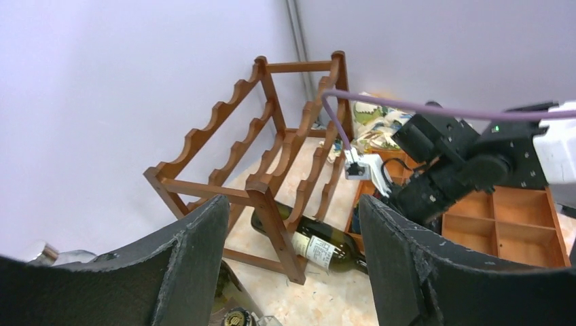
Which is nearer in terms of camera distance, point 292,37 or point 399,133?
point 399,133

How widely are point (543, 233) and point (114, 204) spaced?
0.832m

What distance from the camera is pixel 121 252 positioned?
78 millimetres

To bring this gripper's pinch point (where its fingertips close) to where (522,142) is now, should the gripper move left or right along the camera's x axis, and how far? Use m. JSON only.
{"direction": "right", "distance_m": 0.218}

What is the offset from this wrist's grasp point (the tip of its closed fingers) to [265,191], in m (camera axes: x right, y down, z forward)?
(-0.038, 0.020, 0.253)

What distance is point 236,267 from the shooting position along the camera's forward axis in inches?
24.39

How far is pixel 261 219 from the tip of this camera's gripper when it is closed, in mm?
311

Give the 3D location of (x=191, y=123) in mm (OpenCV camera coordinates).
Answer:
(-247, -95, 712)

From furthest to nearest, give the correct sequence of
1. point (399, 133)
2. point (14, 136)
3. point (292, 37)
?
1. point (292, 37)
2. point (14, 136)
3. point (399, 133)

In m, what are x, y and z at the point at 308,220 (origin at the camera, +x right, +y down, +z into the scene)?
(0.030, 0.108, 0.553)

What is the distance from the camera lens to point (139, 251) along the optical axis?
0.077 metres

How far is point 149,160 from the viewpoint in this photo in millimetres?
666

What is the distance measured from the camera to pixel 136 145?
63.3 centimetres

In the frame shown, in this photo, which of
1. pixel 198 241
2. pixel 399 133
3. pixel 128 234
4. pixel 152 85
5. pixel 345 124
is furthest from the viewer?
pixel 345 124

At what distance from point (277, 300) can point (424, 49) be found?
612 millimetres

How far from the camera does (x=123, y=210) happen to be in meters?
0.658

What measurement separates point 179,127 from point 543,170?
66.3 centimetres

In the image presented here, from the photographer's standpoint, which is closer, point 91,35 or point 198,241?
point 198,241

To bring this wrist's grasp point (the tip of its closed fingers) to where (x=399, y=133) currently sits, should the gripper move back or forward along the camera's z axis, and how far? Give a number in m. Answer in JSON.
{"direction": "forward", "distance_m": 0.223}

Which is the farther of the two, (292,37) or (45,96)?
(292,37)

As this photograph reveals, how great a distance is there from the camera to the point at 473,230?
0.549 metres

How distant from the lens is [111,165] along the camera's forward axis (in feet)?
2.005

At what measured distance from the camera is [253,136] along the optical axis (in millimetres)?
745

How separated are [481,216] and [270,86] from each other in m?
0.579

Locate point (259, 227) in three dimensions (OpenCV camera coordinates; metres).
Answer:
(-0.066, 0.129, 0.585)

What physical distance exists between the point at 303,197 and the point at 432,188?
0.230m

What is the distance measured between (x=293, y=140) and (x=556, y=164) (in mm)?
320
